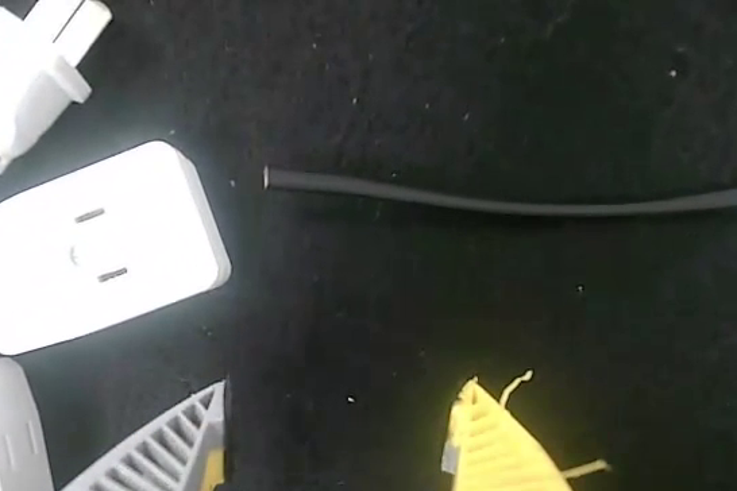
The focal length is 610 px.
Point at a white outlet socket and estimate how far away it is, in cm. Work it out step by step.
Location: (83, 244)
Edges: (48, 181), (102, 328)
Span in the image = sqrt((102 - 48)^2 + (328 - 181)^2) = 157 px
Real span ≈ 3.0 cm
Depth = focal length * real span / span in the image = 610 * 3.0 / 157 = 11.7 cm
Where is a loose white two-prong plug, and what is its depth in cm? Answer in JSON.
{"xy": [22, 88], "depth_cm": 12.1}
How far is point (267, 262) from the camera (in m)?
0.143
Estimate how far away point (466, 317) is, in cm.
14.5
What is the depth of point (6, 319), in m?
0.122
